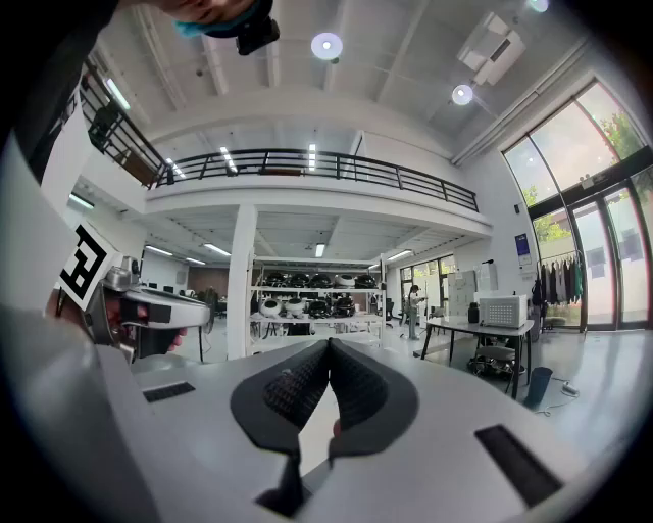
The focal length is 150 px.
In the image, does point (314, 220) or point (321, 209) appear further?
point (314, 220)

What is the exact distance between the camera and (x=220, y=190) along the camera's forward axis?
205.1 cm

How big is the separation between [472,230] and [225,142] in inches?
278.14

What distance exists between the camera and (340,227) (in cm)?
314.9

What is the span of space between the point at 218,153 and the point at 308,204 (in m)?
2.32

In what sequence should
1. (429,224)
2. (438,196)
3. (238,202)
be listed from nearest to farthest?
(238,202) → (429,224) → (438,196)

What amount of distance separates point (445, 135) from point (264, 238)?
6.31 meters

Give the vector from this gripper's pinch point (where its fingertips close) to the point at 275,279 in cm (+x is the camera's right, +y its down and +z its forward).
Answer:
(-79.4, 19.6, 204.9)

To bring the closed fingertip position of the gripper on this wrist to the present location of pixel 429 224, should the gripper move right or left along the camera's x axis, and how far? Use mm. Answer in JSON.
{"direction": "right", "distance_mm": 1905}

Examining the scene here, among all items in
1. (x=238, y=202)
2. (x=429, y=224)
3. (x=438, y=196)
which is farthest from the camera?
(x=438, y=196)

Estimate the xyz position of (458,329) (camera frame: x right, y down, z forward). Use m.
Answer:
(1.294, 0.684, 1.235)

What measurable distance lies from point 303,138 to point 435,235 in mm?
4632

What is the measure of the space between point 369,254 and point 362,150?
11.240ft

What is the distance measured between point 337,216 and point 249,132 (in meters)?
3.66

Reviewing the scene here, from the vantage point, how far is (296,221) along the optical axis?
125.06 inches

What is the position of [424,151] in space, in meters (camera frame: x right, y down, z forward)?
(2.696, -3.186, 3.487)

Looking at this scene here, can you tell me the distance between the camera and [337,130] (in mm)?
3399

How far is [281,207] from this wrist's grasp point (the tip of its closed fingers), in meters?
2.45

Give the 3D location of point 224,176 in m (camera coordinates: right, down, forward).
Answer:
(-1.991, -1.610, 2.337)

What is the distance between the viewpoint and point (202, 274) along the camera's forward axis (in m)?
4.92

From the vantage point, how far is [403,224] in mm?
3368

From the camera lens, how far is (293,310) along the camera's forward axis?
212.0 cm

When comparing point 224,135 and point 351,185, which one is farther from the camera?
point 224,135

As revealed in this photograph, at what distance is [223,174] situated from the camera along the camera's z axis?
232.7cm

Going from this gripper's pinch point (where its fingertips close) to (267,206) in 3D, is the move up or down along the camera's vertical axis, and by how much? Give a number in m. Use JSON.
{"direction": "up", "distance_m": 0.906}

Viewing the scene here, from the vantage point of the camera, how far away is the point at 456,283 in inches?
145.25

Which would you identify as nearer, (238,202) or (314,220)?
(238,202)
